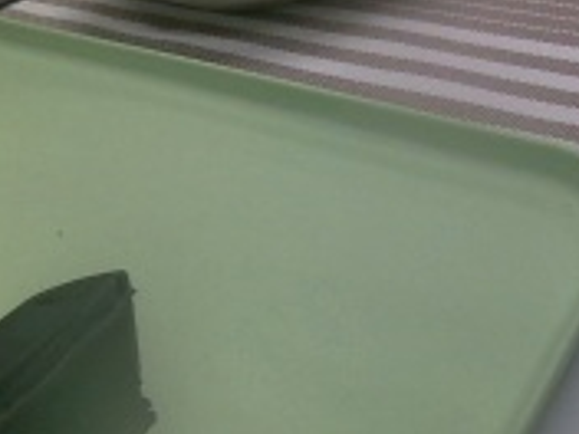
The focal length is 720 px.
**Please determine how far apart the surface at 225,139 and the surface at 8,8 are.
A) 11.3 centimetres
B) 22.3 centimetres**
B)

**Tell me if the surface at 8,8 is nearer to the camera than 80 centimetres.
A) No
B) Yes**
B)

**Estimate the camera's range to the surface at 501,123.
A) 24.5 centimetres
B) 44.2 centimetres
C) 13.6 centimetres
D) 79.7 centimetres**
A)

